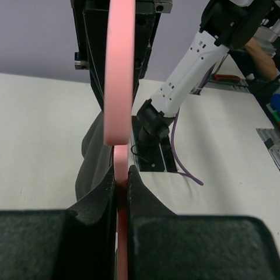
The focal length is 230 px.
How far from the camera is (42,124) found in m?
0.620

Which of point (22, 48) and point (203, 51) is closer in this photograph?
point (203, 51)

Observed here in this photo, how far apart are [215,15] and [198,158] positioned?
15.92 inches

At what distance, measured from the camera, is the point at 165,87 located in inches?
20.89

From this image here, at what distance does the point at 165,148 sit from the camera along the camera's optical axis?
682mm

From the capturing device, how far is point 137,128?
0.679 metres

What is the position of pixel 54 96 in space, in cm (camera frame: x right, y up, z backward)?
(-26.4, 13.4, -69.6)

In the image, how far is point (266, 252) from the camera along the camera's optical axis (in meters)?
0.032

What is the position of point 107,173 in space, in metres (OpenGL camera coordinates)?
(-0.019, -0.019, -0.131)

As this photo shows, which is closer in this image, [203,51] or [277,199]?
[203,51]

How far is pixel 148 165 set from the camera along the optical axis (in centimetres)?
62.6

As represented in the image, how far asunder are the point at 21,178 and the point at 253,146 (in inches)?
28.96

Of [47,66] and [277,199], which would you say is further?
[47,66]

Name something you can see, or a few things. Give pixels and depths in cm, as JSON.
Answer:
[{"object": "pink strip", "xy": [120, 70], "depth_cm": 8.1}]

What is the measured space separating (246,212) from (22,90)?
73.6cm

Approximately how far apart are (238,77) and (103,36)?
1023mm

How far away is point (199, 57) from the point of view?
45.6cm

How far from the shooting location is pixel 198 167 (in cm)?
67.6
